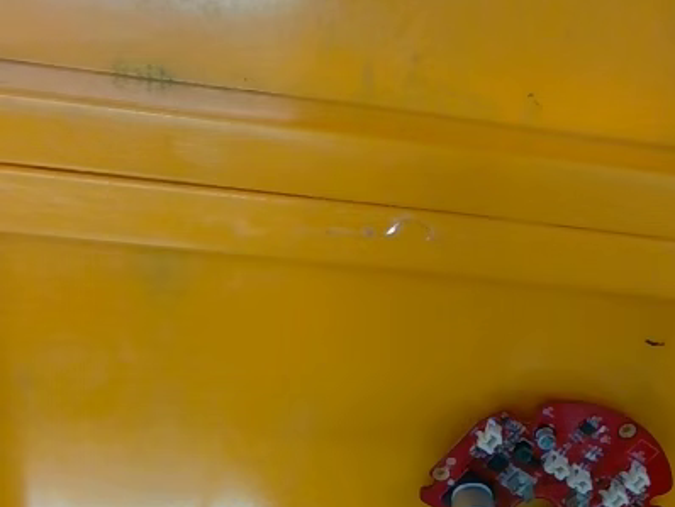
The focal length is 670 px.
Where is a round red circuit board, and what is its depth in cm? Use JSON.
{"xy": [602, 467], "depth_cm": 24.5}
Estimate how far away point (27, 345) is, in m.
0.227
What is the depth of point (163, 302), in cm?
22.5
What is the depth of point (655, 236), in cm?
16.2
